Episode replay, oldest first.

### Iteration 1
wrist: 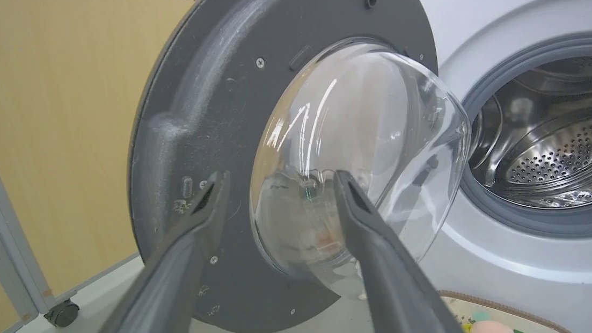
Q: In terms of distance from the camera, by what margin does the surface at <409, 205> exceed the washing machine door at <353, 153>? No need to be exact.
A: Depth difference is 4 cm.
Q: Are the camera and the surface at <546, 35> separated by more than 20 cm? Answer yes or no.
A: yes
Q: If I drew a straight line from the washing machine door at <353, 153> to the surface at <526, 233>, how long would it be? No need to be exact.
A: I'd say 48 cm.
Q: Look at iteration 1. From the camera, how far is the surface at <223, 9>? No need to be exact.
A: Depth: 20 cm.
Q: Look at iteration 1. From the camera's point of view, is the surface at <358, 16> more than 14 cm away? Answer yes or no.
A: yes

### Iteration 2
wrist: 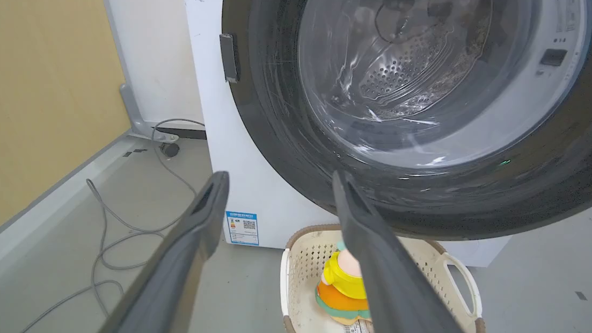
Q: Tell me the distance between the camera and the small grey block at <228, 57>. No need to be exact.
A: I'd say 35 cm.
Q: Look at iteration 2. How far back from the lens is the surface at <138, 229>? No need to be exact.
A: 71 cm, roughly.
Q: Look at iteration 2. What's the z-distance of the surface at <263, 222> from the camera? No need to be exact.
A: Roughly 58 cm.
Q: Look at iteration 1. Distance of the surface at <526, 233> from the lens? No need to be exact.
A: The surface at <526, 233> sits about 50 cm away.
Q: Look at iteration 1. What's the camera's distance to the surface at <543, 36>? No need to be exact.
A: About 40 cm.
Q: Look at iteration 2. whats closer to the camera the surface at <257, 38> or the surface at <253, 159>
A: the surface at <257, 38>
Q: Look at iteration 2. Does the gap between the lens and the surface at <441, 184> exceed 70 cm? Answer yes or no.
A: no
